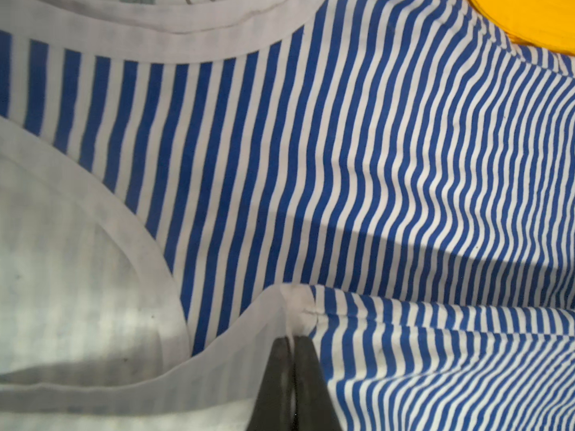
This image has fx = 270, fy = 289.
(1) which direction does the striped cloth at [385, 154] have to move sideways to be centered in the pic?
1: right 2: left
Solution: 2: left
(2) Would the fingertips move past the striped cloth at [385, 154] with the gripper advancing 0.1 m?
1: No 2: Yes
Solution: 2: Yes
